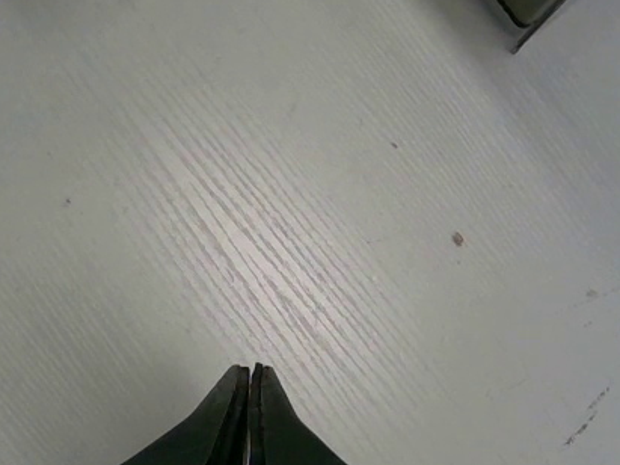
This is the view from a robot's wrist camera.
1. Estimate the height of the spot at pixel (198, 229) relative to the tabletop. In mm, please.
Its height is 0mm.
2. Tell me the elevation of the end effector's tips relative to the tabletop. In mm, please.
I'd estimate 128mm.
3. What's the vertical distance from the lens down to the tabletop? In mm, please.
The camera is at 278mm.
